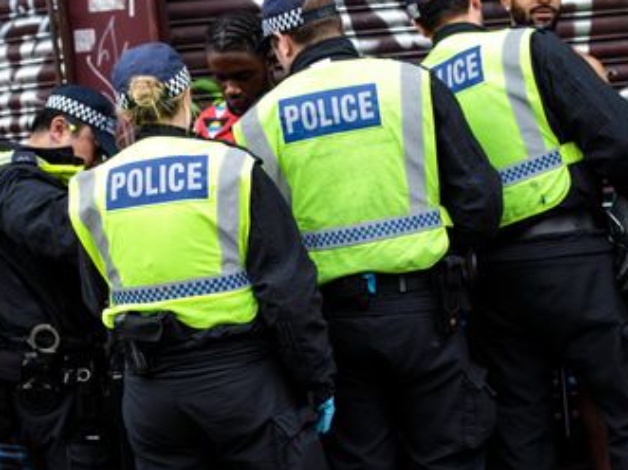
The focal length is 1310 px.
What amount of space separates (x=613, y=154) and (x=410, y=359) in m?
0.99

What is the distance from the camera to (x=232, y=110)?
5450mm

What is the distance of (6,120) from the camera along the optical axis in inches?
253

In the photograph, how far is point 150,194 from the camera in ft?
12.8

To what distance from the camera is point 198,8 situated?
5.94 m

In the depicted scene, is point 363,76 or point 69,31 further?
point 69,31

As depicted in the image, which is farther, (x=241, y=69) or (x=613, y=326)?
(x=241, y=69)

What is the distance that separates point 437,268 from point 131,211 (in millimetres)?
1039

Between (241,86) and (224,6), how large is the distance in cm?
69

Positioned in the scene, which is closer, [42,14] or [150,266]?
[150,266]

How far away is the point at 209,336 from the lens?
12.8 feet

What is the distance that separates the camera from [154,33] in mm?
5742

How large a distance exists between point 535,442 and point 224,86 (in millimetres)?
1957

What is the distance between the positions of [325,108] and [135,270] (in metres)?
0.82

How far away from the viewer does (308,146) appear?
14.0ft

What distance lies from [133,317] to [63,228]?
579 mm

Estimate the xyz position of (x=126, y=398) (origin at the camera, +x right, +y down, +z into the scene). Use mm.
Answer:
(-576, 505, 4104)

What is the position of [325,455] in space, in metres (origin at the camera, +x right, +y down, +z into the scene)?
(0.04, 0.74, 4.41)

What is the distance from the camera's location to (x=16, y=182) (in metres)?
4.47

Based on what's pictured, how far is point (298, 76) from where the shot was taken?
434 cm

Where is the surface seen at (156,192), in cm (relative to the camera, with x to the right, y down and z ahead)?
(-46, -13, 390)
